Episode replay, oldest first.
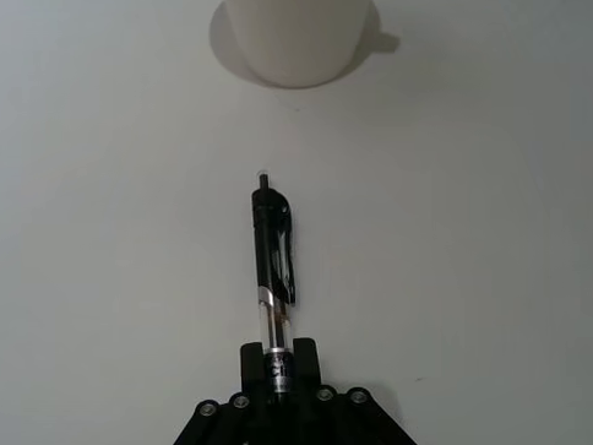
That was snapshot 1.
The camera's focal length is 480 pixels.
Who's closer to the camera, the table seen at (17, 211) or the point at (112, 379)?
The point at (112, 379)
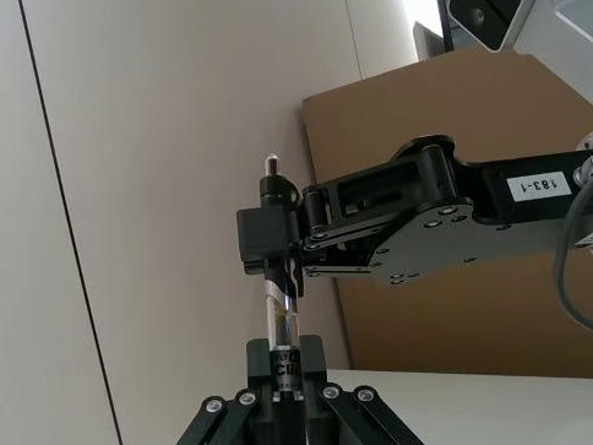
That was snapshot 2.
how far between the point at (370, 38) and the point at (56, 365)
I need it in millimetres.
1247 millimetres
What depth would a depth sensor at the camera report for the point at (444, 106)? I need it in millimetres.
912 millimetres
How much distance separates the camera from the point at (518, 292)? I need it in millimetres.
910 millimetres
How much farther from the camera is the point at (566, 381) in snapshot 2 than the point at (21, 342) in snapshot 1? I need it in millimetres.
649 millimetres
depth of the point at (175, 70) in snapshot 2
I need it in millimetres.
711 millimetres
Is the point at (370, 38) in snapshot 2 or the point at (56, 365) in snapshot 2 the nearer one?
The point at (56, 365) in snapshot 2
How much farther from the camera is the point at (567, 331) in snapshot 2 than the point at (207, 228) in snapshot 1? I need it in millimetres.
671 millimetres
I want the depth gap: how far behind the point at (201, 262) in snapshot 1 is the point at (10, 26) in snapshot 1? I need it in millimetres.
57 millimetres
